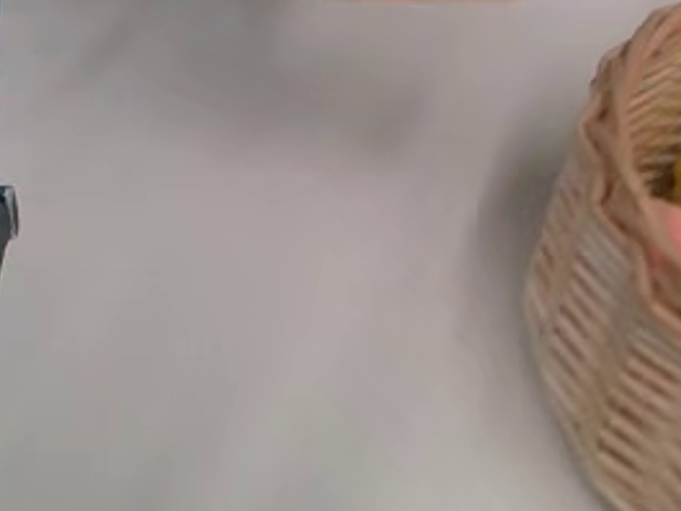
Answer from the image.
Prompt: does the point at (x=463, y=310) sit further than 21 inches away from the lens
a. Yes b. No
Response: b.

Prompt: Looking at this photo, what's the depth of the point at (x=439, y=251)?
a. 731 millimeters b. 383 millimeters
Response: b.

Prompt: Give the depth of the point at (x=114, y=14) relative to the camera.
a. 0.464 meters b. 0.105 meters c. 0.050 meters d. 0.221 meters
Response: a.

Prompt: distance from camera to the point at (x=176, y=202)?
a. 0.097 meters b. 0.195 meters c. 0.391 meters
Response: c.

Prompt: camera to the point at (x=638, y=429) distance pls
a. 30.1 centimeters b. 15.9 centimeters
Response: a.

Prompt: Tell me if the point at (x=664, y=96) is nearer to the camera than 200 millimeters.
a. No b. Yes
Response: a.

